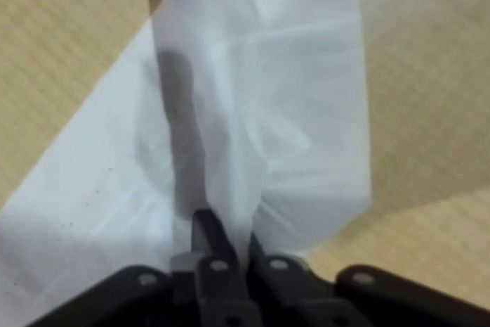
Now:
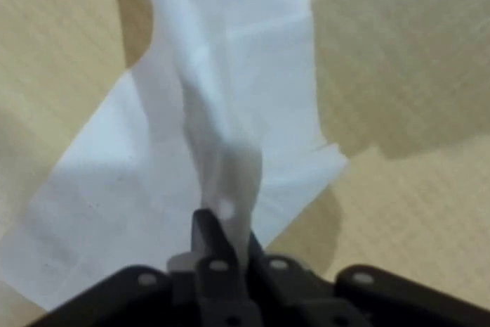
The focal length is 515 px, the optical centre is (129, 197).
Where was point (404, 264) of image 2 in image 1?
out of view
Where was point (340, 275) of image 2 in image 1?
on the gripper
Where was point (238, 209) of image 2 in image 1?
moved
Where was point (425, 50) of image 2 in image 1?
out of view
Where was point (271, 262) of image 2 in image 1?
on the gripper
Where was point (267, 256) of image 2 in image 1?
on the gripper
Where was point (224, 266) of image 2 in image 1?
on the gripper
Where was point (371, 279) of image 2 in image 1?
on the gripper
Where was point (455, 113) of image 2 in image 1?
out of view
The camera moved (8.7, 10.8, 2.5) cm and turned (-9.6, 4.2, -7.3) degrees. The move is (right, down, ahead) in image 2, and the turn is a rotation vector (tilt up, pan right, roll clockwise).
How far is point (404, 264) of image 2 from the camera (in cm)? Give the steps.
Match in image 1: out of view, so can't triangulate
Depth ≈ 19.9 cm
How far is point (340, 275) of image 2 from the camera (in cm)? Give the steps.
Match in image 1: it moves with the camera, so can't triangulate
Depth ≈ 12.6 cm
